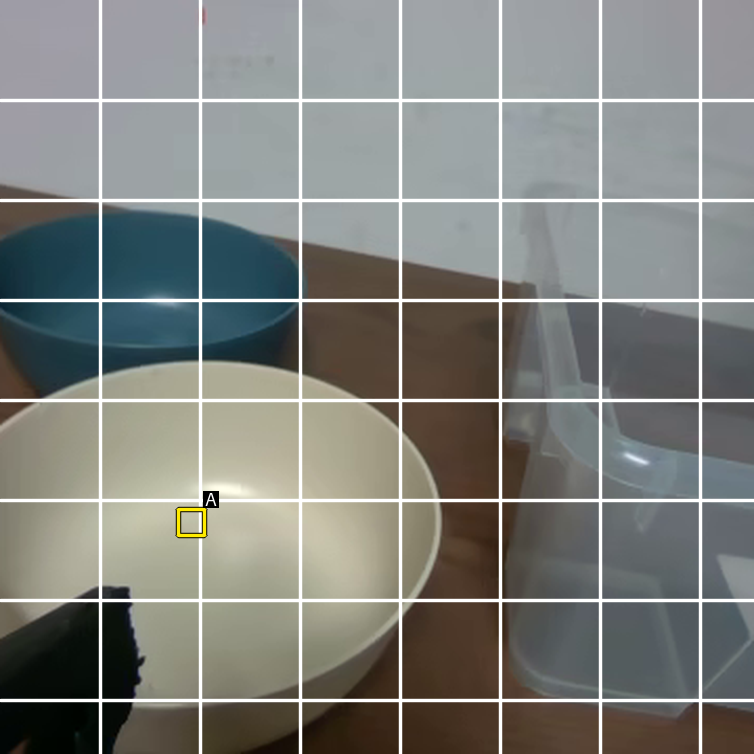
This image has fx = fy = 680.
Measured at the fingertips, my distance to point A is 24.1 cm.
